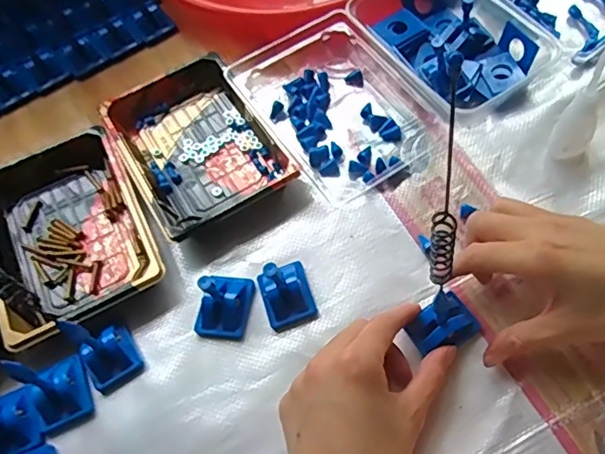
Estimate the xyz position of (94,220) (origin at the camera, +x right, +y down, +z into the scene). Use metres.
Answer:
(-0.160, -0.003, 0.470)

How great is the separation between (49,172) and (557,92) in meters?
0.427

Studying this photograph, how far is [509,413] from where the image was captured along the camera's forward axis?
32.1 centimetres

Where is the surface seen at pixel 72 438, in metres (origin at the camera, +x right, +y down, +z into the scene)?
(-0.147, 0.139, 0.381)

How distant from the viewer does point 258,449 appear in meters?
0.350

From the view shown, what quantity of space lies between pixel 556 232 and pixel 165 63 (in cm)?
40.3

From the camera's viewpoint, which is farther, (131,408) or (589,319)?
(131,408)

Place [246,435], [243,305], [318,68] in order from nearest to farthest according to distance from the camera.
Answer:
[246,435], [243,305], [318,68]

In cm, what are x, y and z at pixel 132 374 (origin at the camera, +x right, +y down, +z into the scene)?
(-11.3, 10.1, 39.4)

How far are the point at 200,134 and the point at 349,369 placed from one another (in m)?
0.278

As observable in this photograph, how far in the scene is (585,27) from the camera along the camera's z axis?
46.9cm

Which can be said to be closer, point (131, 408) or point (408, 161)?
point (131, 408)

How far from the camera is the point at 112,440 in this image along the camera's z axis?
1.223 ft

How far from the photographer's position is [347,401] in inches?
11.47

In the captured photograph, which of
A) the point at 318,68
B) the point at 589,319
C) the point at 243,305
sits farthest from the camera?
the point at 318,68

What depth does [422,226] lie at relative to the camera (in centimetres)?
40.4

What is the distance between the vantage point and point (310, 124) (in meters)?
0.474

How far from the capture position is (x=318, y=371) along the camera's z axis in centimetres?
30.8

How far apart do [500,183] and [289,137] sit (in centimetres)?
18.0

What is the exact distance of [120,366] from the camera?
394 millimetres

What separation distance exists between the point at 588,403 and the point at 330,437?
0.542ft

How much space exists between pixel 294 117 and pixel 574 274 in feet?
0.912

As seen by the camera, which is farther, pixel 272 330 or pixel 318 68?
pixel 318 68
